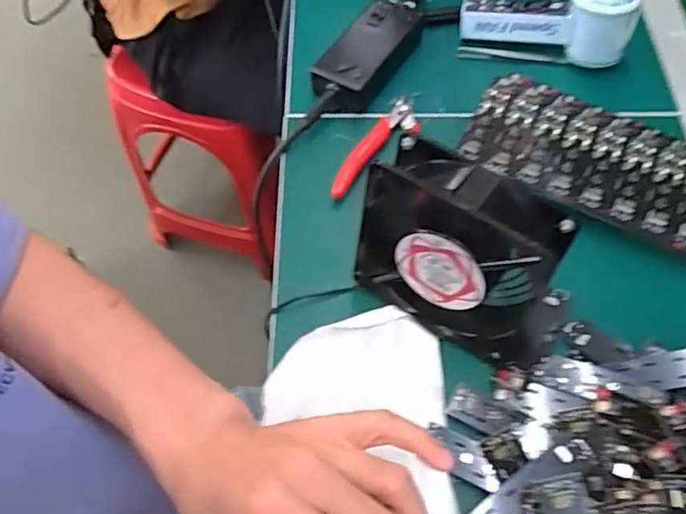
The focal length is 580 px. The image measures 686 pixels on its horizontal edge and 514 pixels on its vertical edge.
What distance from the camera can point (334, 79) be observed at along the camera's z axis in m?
0.498

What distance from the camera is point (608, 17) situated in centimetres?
49.9

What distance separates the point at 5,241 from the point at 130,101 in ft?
2.315

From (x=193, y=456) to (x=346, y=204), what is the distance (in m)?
0.228

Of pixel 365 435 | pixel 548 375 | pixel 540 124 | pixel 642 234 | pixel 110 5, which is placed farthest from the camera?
pixel 110 5

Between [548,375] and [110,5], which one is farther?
[110,5]

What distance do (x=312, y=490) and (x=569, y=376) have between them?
20.1 cm

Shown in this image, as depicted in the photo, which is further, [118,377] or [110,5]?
[110,5]

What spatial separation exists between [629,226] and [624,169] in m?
0.052

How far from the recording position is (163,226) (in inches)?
50.24

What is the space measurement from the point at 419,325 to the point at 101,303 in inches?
8.05

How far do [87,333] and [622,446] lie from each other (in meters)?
0.326

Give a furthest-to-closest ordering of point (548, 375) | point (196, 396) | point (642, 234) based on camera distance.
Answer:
point (642, 234)
point (548, 375)
point (196, 396)

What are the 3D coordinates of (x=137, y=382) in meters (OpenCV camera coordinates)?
(-0.114, 0.070, 0.330)

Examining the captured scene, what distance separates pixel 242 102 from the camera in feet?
2.835

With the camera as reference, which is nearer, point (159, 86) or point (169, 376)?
point (169, 376)

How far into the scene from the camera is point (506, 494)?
33.0 centimetres

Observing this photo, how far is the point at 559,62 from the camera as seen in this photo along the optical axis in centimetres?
53.9

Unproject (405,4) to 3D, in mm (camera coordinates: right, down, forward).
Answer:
(58, -234, 545)

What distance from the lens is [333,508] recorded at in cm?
26.0

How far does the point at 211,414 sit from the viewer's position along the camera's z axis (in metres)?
0.321

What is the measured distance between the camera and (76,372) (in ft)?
1.101

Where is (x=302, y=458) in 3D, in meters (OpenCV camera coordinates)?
(-0.019, 0.095, 0.272)
